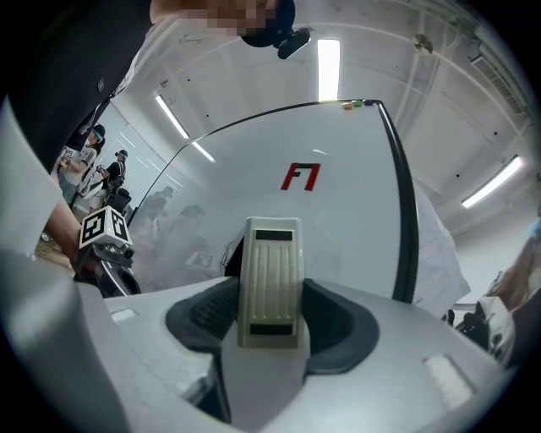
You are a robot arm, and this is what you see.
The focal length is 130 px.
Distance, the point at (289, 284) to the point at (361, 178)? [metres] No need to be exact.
0.16 metres.
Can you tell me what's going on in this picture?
A gripper with black fingers holds a pale ribbed block in front of a large whiteboard, with people in the background of a bright room.
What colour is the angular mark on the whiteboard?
Red and black
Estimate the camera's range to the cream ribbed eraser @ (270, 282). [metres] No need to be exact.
0.09 metres.
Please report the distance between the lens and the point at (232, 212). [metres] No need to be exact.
0.21 metres.
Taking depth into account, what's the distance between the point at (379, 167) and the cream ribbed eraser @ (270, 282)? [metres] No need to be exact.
0.21 metres.
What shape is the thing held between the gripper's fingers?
A rectangular block with rounded corners
